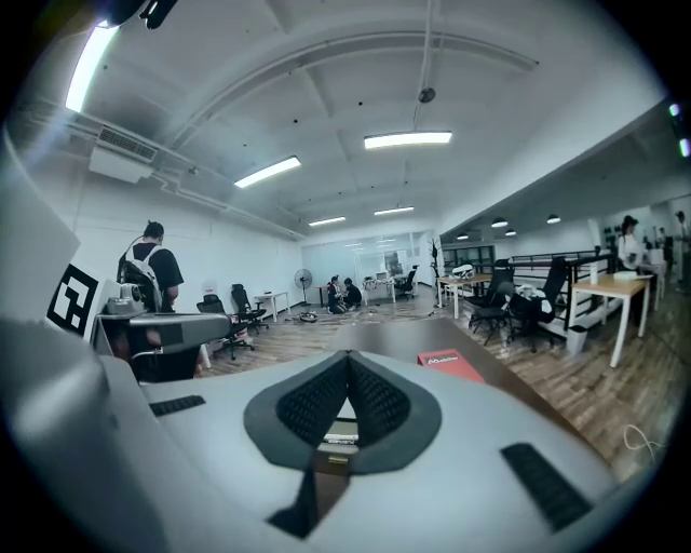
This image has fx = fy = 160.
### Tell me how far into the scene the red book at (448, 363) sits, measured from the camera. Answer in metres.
0.50 metres.

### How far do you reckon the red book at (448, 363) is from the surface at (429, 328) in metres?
0.44 metres.

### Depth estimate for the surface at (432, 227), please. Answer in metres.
5.11 metres.

